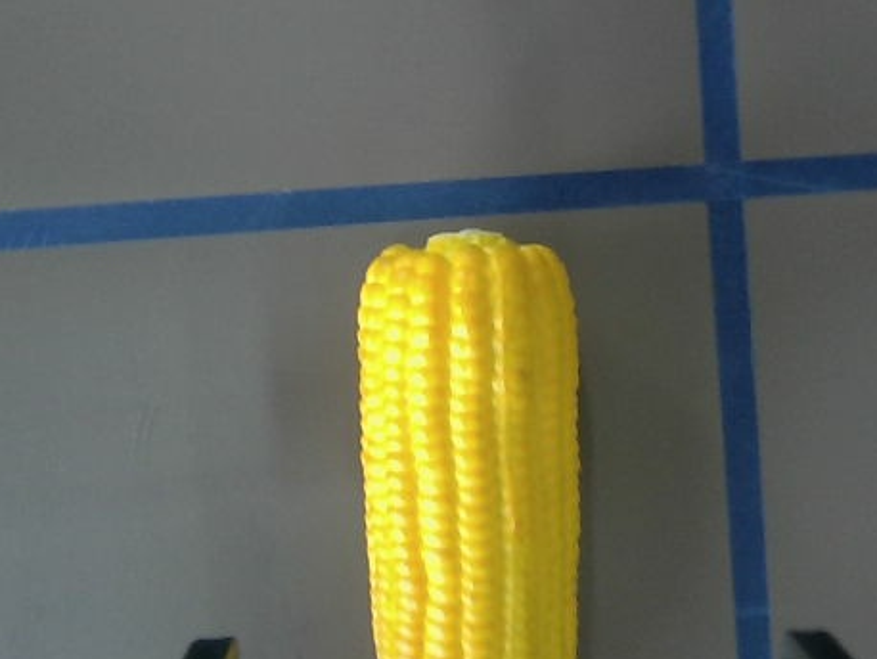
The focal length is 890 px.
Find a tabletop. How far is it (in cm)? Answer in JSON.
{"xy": [83, 504], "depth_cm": 22.8}
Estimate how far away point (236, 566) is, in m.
0.232
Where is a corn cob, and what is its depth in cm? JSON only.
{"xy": [468, 525], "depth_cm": 19.5}
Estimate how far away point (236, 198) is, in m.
0.226
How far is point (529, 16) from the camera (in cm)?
22.8
